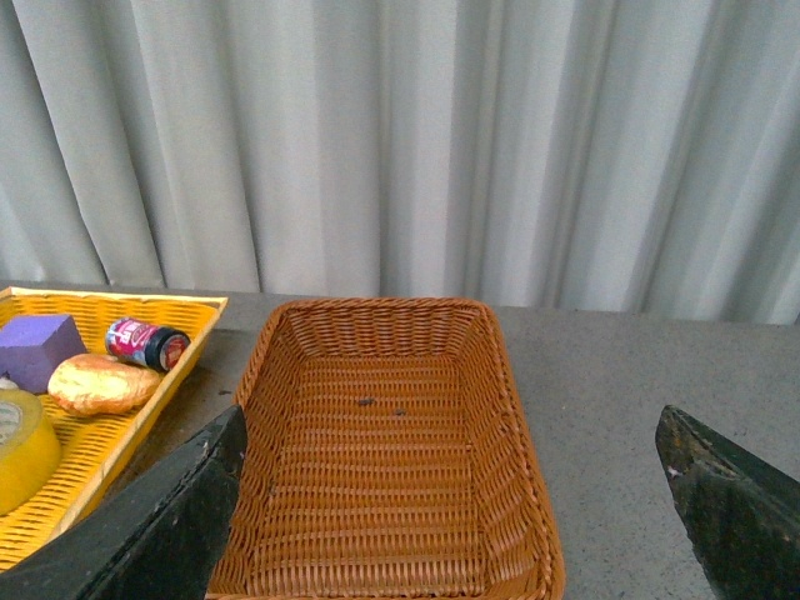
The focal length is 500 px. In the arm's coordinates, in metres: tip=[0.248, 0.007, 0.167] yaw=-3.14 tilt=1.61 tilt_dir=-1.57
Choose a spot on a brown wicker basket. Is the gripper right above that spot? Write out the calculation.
Brown wicker basket: pixel (393, 484)
Going straight down, the gripper lands: below the image
Gap right in the image ≈ -0.020 m
Gap up in the image ≈ 0.218 m
Image right, in the arm's axes = (cos(yaw), sin(yaw)) = (cos(-3.14), sin(-3.14)) = (-1.000, -0.002)
Image up, in the arm's axes = (-sin(yaw), cos(yaw)) = (0.002, -1.000)
Move = gap right × image right + gap up × image up = -0.020 × (-1.000, -0.002) + 0.218 × (0.002, -1.000) = (0.020, -0.218) m
Target = tip + move = (0.248, 0.007) + (0.020, -0.218) = (0.268, -0.211) m
Distance to move = √(0.020² + (-0.218)²) = 0.219 m
Lined up (within 0.02 m)? 0.219 ≥ 0.02, so no
